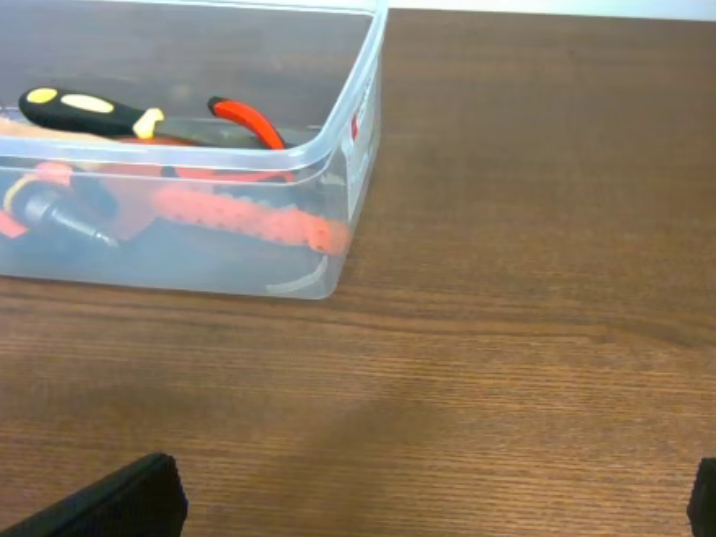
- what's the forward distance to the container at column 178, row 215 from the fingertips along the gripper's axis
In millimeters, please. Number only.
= 153
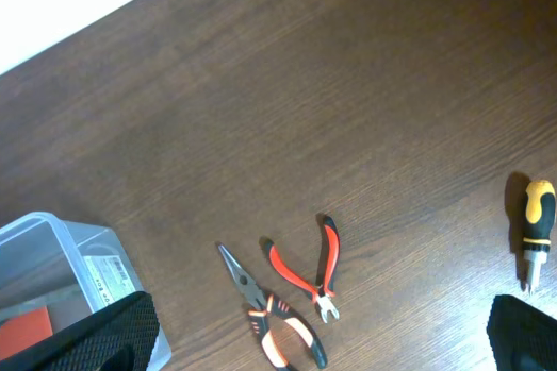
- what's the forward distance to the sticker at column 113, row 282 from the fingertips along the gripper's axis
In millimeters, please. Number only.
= 180
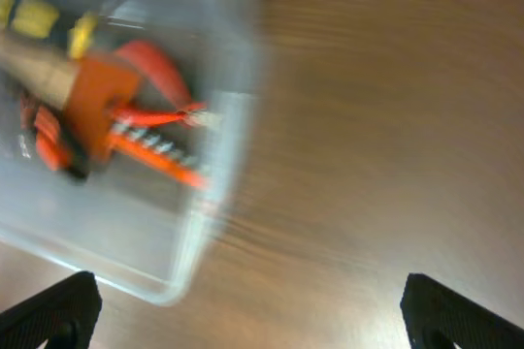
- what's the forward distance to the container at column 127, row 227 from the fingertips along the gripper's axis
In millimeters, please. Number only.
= 184
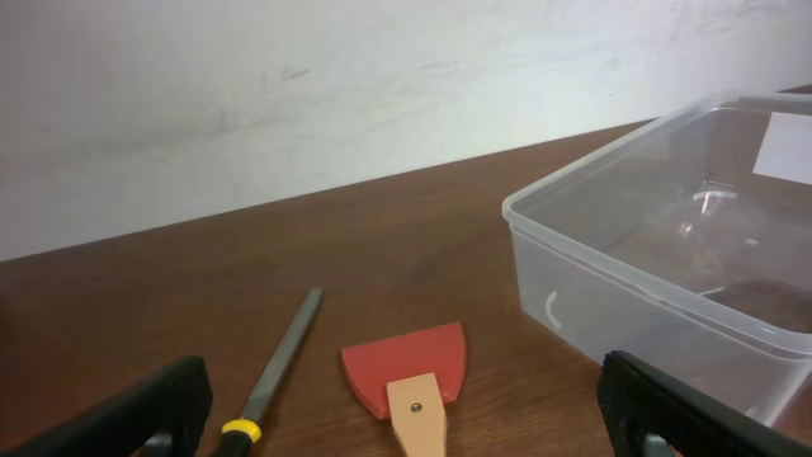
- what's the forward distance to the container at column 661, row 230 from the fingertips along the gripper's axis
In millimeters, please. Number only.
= 286
